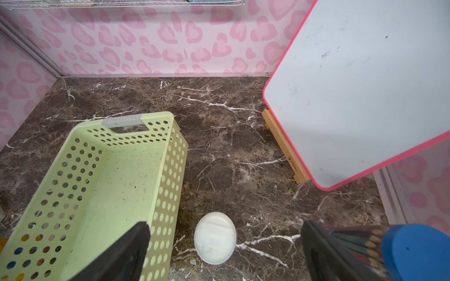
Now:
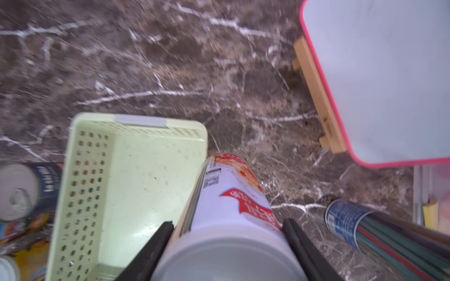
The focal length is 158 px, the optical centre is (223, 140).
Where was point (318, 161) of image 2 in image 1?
[296, 195]
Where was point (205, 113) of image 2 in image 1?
[204, 162]
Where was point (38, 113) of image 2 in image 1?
hidden
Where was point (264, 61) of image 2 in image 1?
[246, 125]
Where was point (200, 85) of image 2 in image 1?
[201, 143]
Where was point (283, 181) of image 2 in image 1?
[269, 213]
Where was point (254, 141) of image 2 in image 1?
[242, 181]
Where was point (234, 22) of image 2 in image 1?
[224, 103]
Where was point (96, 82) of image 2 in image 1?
hidden
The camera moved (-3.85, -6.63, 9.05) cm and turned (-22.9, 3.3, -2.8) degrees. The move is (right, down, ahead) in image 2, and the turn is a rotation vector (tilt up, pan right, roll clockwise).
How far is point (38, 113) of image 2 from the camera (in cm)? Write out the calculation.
Match in image 1: hidden, so can't triangulate
Depth by eye ≈ 33.3 cm
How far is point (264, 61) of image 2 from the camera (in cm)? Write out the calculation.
Match in image 1: (246, 125)
Lens distortion: small, but non-square pixels can throw off triangulation
Depth by eye ≈ 32.9 cm
